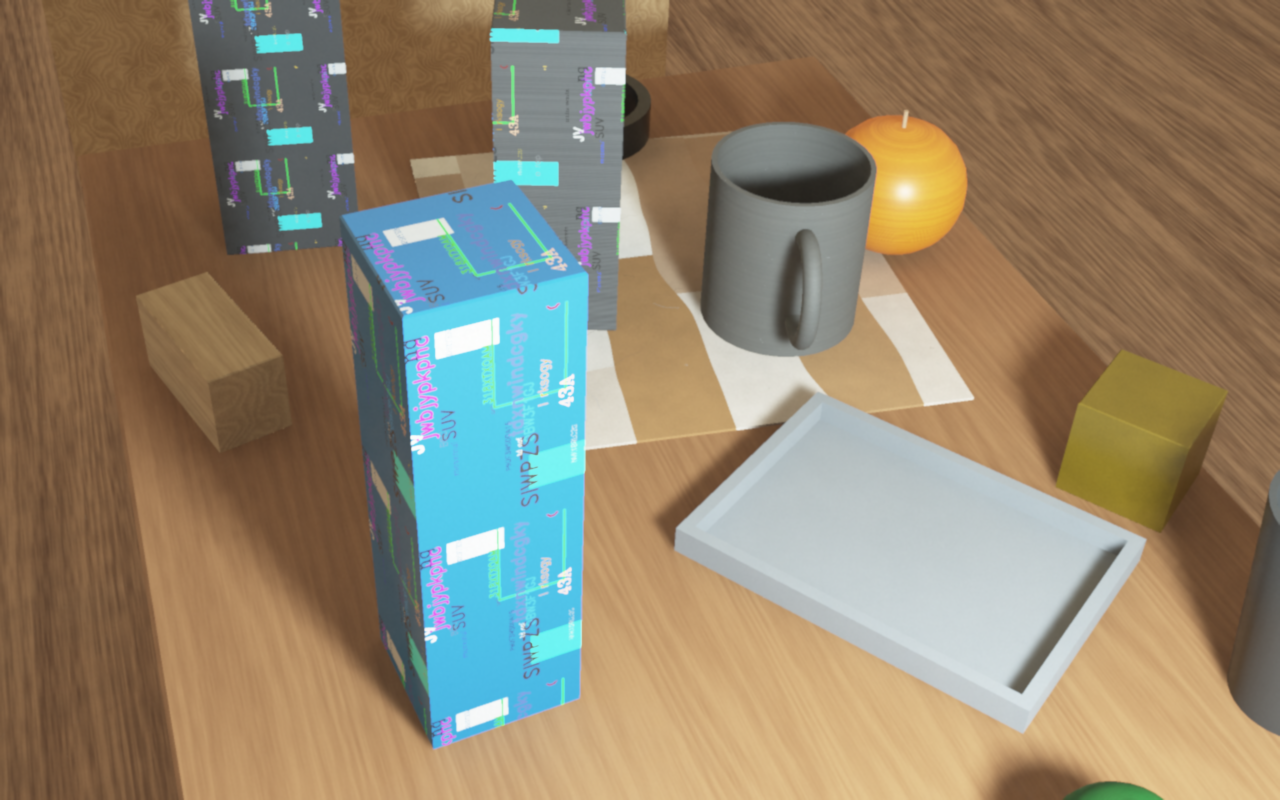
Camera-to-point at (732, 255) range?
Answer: About 816 mm.
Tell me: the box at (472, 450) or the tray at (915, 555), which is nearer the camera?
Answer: The box.
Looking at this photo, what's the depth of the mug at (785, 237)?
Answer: About 794 mm.
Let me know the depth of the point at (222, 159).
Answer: About 861 mm.
